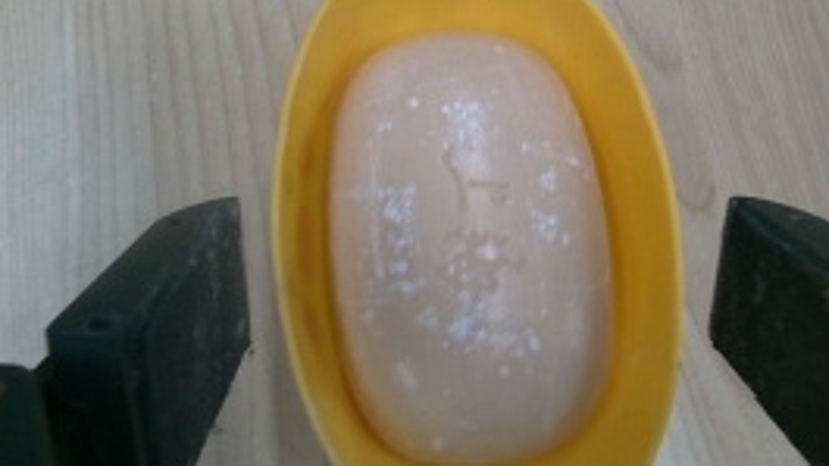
Physically, the peach-coloured soap bar at pixel <467, 236> is about 8 cm in length.
In reality, the peach-coloured soap bar at pixel <467, 236> is 5 cm wide.
Seen from the camera, the peach-coloured soap bar at pixel <467, 236> lies at a depth of 13 cm.
